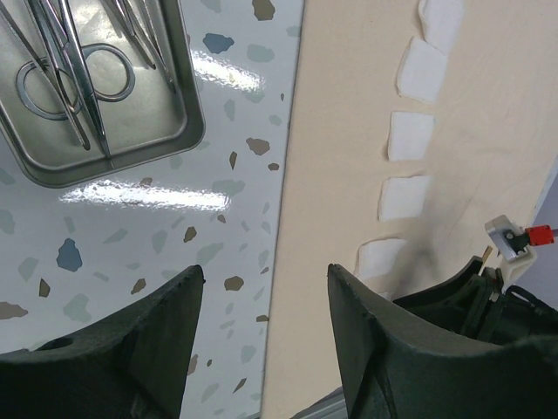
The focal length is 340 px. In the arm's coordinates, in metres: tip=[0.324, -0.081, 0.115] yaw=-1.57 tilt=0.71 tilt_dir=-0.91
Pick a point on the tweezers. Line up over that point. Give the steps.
Tweezers: pixel (55, 80)
Where the gripper would land: (183, 195)
Error right in the image ~ -0.056 m
Error up in the image ~ 0.074 m
Image right, in the arm's axes = (cos(yaw), sin(yaw)) = (cos(-1.57), sin(-1.57)) = (0.001, -1.000)
Image up, in the arm's axes = (-sin(yaw), cos(yaw)) = (1.000, 0.001)
Move = error right * image right + error up * image up = -0.056 * (0.001, -1.000) + 0.074 * (1.000, 0.001) = (0.074, 0.056) m
Target = tip + move = (0.324, -0.081) + (0.074, 0.056) = (0.398, -0.025) m
Length of the move = sqrt(0.074**2 + 0.056**2) = 0.093 m
Already lined up (within 0.02 m)? 0.093 >= 0.02, so no
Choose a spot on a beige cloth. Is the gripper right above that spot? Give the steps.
Beige cloth: pixel (493, 148)
Where the gripper would land: (183, 195)
Error right in the image ~ 0.437 m
Error up in the image ~ -0.027 m (measured parallel to the ground, though from here the point appears above the landing spot)
Image right, in the arm's axes = (cos(yaw), sin(yaw)) = (cos(-1.57), sin(-1.57)) = (0.001, -1.000)
Image up, in the arm's axes = (-sin(yaw), cos(yaw)) = (1.000, 0.001)
Move = error right * image right + error up * image up = 0.437 * (0.001, -1.000) + (-0.027) * (1.000, 0.001) = (-0.027, -0.437) m
Target = tip + move = (0.324, -0.081) + (-0.027, -0.437) = (0.297, -0.518) m
Length of the move = sqrt((-0.027)**2 + (-0.437)**2) = 0.438 m
Lined up (within 0.02 m)? 0.438 >= 0.02, so no
